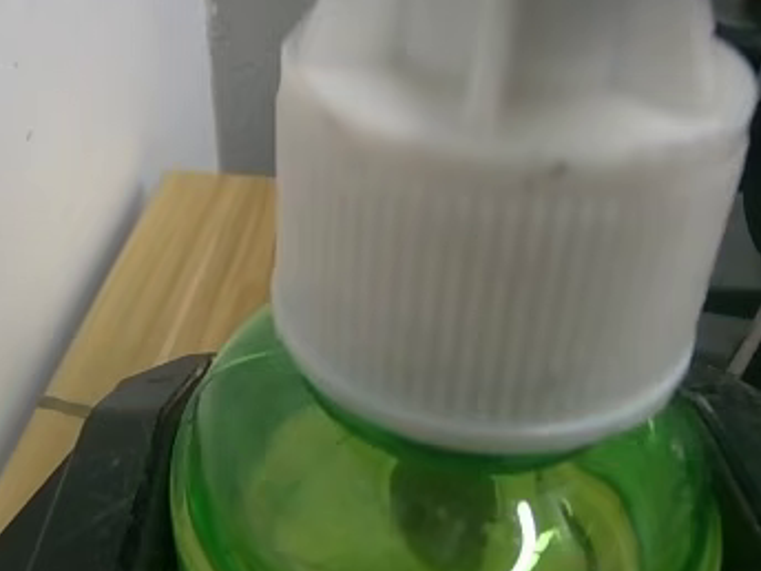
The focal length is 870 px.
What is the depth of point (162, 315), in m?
0.458
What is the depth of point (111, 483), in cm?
6.6
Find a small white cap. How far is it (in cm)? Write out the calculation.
Pixel: (485, 319)
Edges: (279, 105), (748, 116)
Span in pixels = sqrt((748 - 279)^2 + (116 - 105)^2) = 469 px
Real span: about 3.0 cm
Depth = focal length * real span / span in pixels = 870 * 3.0 / 469 = 5.6 cm
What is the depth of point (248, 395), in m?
0.066
